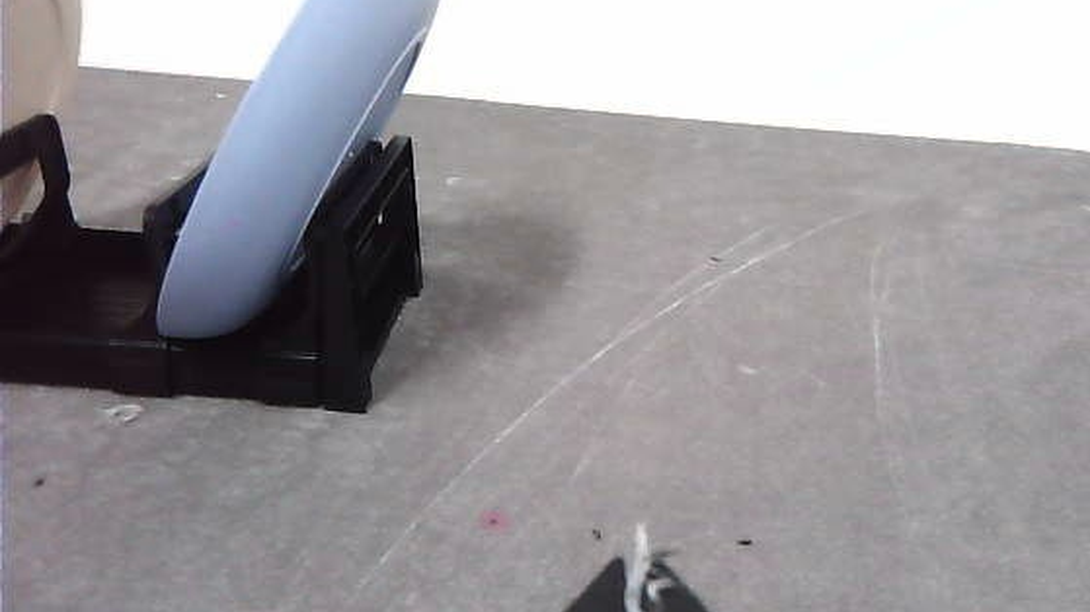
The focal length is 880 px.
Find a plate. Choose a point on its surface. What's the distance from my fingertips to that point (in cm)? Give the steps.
Where the fingertips would meet: at (638, 579), depth ≈ 13.4 cm
Plate: at (326, 92), depth ≈ 27.1 cm
Ahead = object depth − fingertip depth = 27.1 − 13.4 = 13.7 cm
Right of the fingertips ≈ -9.6 cm
Down from the fingertips ≈ -12.4 cm
Straight-line distance = √(ahead² + right² + down²) = √(13.7² + (-9.6)² + (-12.4)²) = 20.8 cm
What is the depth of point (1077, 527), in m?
0.337
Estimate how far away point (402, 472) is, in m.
0.330
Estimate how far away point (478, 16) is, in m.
0.701
